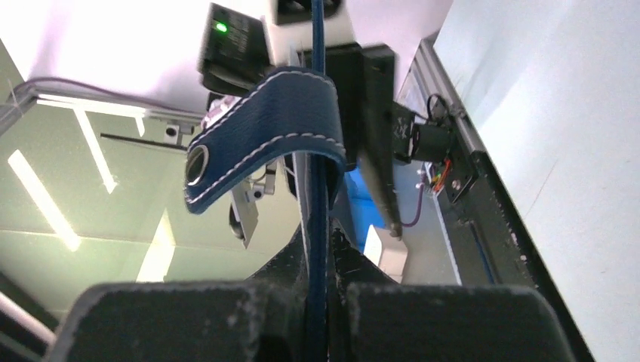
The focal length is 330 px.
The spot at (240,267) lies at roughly 189.2 centimetres from the camera.
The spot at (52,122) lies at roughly 110.3 centimetres from the camera.
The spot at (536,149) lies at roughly 36.0 centimetres from the camera.
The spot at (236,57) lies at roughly 26.3 centimetres from the camera.
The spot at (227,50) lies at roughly 25.9 centimetres from the camera.
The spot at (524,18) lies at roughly 40.5 centimetres from the camera.
